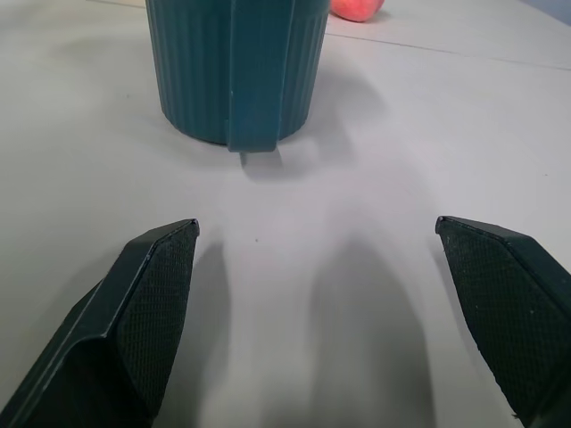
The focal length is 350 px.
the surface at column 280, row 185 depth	14 cm
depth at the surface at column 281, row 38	10 cm
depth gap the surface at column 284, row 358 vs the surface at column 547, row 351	3 cm
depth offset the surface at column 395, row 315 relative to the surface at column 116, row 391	4 cm
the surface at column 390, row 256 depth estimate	12 cm
